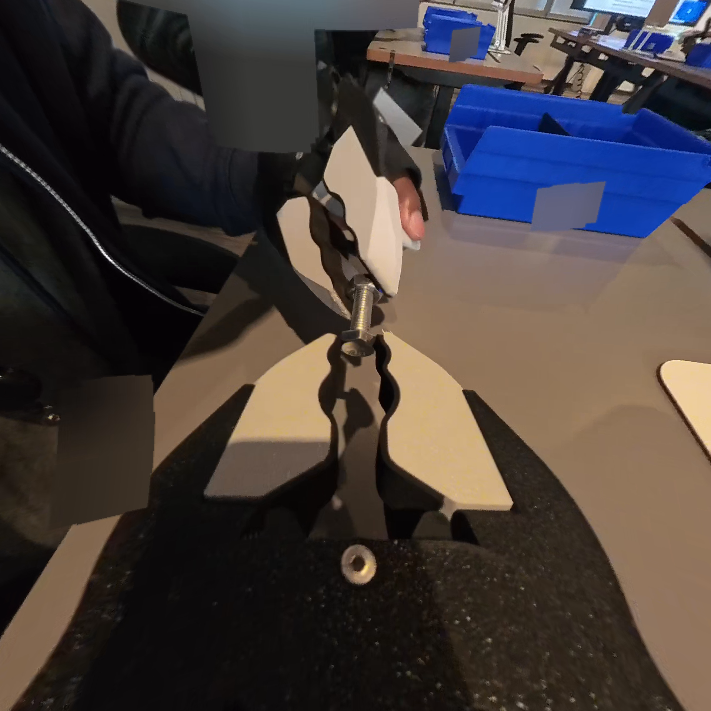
The distance between the lens and the spot at x=85, y=168 is 0.249 meters.
Of the spot at x=43, y=109 and the spot at x=610, y=254, the camera is closer to the spot at x=43, y=109.
The photo places the spot at x=234, y=496 at a depth of 0.063 meters.
From the lens, the spot at x=182, y=604 is about 0.045 meters away.
Seen from the camera, the spot at x=306, y=263 lies at a depth of 0.169 meters.
From the viewpoint of this photo, the spot at x=188, y=296 is 0.317 meters away.
